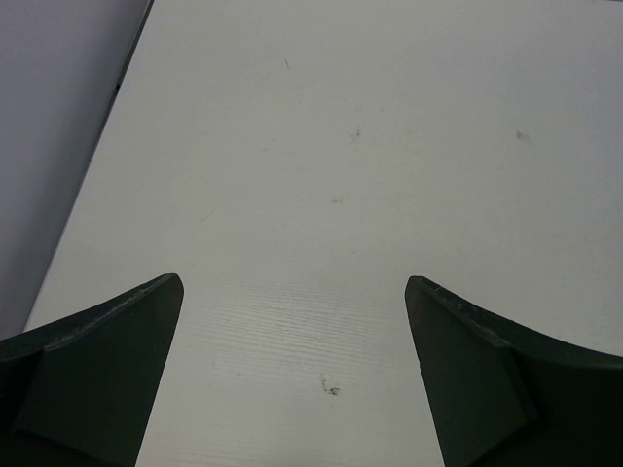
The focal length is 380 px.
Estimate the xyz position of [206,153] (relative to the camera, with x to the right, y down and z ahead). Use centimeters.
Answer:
(-11.0, -9.5, 41.5)

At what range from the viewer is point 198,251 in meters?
0.37

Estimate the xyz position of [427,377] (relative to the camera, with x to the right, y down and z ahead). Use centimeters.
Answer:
(4.0, 4.5, 12.5)

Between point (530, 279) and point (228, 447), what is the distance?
1.037 feet

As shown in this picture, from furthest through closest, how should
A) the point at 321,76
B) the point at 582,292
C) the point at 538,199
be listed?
1. the point at 321,76
2. the point at 538,199
3. the point at 582,292

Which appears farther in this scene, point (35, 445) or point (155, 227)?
point (155, 227)

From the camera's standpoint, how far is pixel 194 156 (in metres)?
0.41

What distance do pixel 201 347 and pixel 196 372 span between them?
21 mm

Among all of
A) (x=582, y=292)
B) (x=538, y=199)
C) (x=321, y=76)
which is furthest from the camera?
(x=321, y=76)

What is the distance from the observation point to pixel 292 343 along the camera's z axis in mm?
342

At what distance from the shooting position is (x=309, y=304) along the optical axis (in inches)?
14.00

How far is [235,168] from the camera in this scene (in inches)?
16.08

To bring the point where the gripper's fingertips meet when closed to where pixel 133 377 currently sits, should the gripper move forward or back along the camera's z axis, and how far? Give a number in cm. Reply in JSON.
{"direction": "back", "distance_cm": 3.9}

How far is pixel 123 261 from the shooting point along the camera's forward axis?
369mm

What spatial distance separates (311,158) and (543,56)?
331 mm

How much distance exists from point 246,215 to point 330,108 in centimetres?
16.3

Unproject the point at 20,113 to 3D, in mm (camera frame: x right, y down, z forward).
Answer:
(-286, -127, 375)

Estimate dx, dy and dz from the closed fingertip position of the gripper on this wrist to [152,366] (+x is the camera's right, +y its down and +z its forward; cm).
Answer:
(-4.5, 2.4, -2.7)

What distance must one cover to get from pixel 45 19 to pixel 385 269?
0.44 m

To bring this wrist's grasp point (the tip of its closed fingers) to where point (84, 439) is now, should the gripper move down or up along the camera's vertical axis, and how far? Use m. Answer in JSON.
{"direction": "down", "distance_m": 0.029}

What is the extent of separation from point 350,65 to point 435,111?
0.12 meters

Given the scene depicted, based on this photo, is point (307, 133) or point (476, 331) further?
point (307, 133)

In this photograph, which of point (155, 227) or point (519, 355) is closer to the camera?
point (519, 355)

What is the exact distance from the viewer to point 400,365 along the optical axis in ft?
1.10

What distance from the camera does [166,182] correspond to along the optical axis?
40.1 centimetres

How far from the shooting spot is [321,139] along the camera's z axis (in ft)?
1.39

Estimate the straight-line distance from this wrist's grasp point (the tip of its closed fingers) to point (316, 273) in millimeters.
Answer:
218
